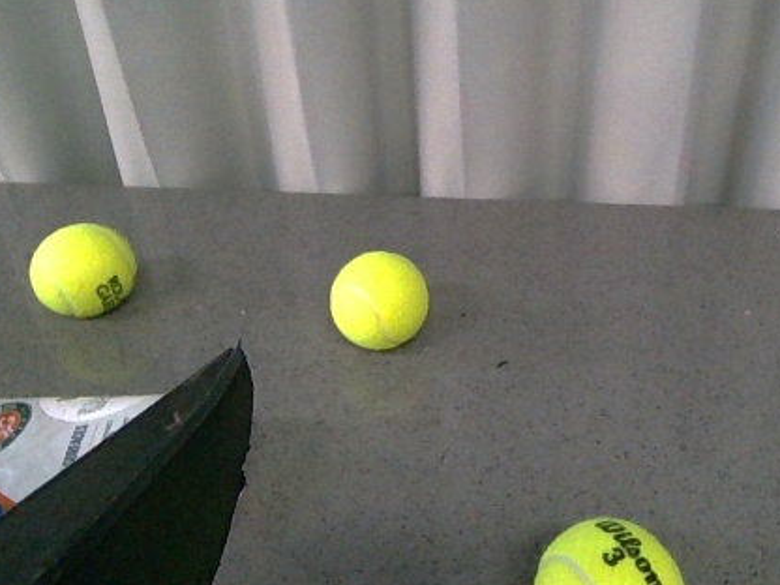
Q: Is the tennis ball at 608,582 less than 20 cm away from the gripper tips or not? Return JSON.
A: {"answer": false}
